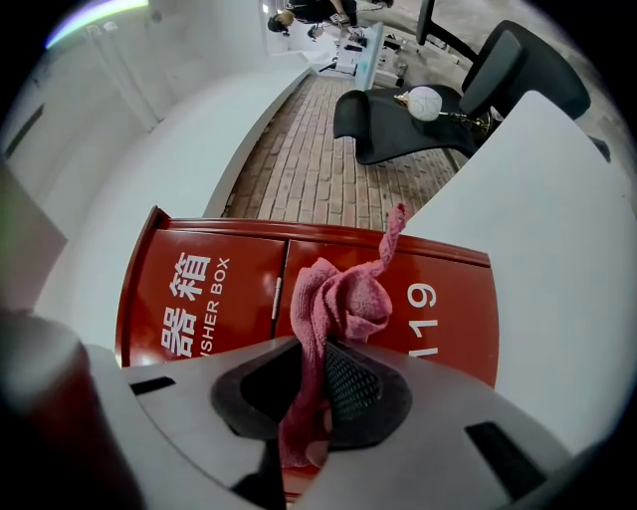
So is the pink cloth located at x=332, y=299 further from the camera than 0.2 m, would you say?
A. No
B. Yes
A.
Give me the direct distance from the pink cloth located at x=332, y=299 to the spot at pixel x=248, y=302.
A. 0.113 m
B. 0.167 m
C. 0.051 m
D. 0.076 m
D.
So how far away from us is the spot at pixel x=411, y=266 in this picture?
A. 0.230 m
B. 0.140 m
B.
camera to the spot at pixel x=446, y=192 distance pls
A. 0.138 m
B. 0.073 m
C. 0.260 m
C.
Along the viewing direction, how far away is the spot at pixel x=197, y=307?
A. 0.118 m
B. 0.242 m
A.
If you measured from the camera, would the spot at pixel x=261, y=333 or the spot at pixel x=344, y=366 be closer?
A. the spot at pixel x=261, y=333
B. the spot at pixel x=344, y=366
B.
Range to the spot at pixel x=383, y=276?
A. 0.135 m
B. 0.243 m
A.
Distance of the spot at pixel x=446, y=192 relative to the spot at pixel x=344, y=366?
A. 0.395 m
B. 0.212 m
A.
